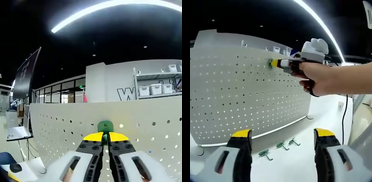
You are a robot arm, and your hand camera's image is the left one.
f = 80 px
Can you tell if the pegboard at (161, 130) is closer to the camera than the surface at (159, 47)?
yes
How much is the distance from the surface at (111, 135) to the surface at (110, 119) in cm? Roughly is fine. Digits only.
3
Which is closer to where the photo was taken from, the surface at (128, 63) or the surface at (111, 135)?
surface at (111, 135)
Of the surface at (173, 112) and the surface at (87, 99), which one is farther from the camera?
surface at (87, 99)
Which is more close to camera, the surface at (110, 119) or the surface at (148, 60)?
surface at (110, 119)
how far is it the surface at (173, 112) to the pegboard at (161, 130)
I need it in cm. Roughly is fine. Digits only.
3
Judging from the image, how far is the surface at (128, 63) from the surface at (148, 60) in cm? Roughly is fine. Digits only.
76
